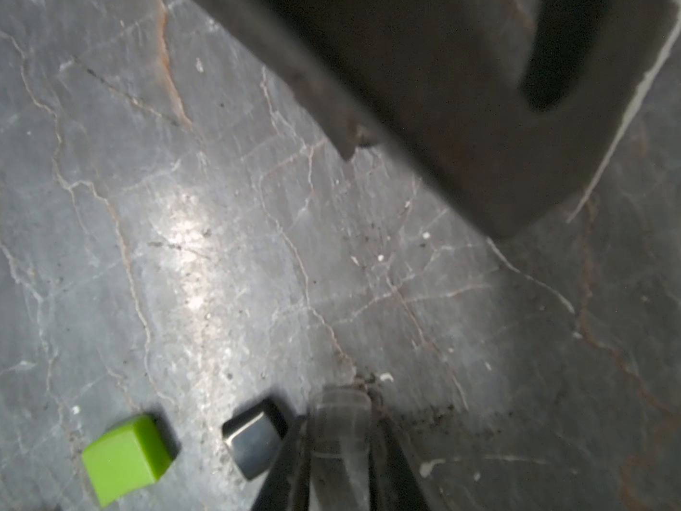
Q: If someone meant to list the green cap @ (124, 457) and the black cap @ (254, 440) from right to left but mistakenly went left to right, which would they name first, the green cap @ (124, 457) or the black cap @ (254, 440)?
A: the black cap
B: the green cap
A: B
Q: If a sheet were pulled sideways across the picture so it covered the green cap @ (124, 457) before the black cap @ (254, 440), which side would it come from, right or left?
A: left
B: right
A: A
